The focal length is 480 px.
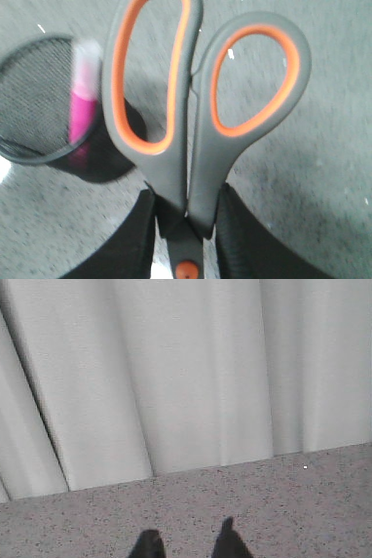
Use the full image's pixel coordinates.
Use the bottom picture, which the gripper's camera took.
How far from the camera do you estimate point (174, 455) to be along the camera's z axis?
62.9cm

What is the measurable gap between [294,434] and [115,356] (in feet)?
0.847

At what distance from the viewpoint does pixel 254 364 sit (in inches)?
21.40

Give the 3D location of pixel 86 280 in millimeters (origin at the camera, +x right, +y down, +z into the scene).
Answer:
(-98, -135, 475)

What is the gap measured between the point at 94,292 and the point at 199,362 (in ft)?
0.482

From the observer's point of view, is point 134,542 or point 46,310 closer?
point 46,310

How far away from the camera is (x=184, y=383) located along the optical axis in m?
0.578

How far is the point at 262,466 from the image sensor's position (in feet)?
1.977

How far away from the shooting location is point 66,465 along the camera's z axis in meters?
0.578

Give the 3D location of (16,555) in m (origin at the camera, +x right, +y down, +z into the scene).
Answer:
(-0.179, 0.145, 0.511)

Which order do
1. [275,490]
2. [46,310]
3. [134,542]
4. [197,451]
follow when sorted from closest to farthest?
[46,310] → [134,542] → [275,490] → [197,451]

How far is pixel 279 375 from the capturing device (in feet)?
1.920

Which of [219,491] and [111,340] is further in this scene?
[219,491]

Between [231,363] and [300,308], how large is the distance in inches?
3.92

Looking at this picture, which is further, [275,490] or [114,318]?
[275,490]

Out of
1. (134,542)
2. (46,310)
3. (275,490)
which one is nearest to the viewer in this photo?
(46,310)

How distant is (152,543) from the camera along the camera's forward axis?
100 millimetres

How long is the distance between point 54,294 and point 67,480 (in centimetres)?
23.2

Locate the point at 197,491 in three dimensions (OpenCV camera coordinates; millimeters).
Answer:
(15, 87, 574)

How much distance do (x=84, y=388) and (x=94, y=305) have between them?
92 millimetres

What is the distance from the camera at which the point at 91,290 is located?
18.95 inches

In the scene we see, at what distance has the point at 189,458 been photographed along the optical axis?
2.063 feet

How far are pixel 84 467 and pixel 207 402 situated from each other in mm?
170
